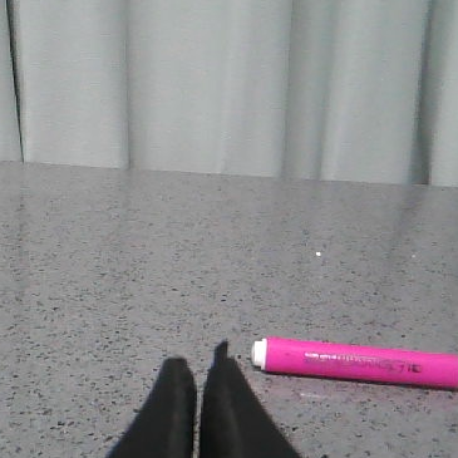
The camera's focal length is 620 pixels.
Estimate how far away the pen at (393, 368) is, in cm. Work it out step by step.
Real span ≈ 1.5 cm
Opposite edges: (392, 382), (395, 349)
Span in the image = sqrt((395 - 392)^2 + (382 - 349)^2) = 33 px
Depth = focal length * real span / span in the image = 620 * 1.5 / 33 = 28.2 cm
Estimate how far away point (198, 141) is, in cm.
64.1
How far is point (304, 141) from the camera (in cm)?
64.8
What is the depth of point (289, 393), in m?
0.287
